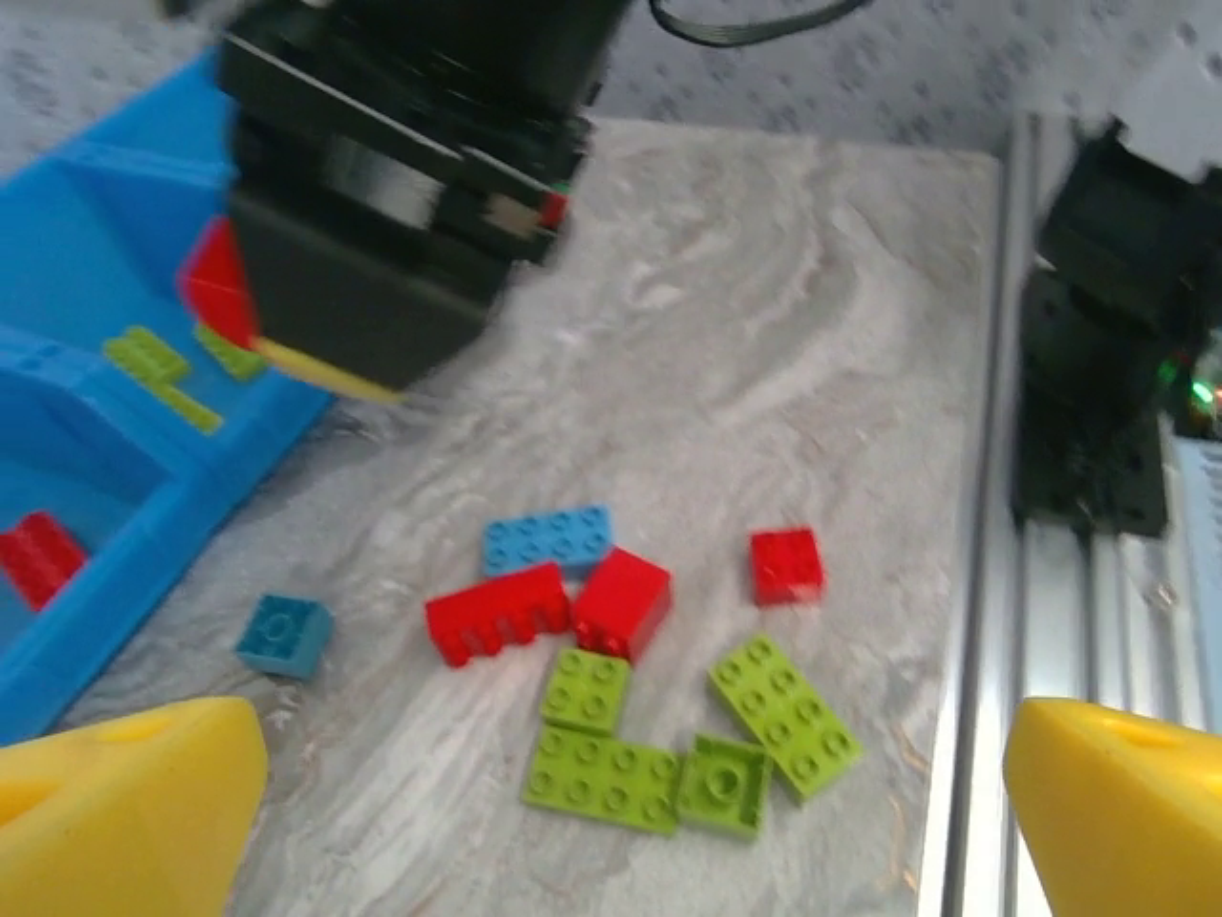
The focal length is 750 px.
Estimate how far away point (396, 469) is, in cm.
43.3
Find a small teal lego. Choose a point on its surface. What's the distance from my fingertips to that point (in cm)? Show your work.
Where the fingertips would meet: pixel (630, 741), depth ≈ 9.3 cm
Small teal lego: pixel (283, 637), depth ≈ 34.5 cm
Forward = object depth − fingertip depth = 34.5 − 9.3 = 25.2 cm
Right of the fingertips ≈ -15.7 cm
Down from the fingertips ≈ 4.7 cm
Total distance = √(forward² + right² + down²) = √(25.2² + (-15.7)² + 4.7²) = 30.1 cm
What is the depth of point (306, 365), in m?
0.182
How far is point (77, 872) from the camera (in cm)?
6.5
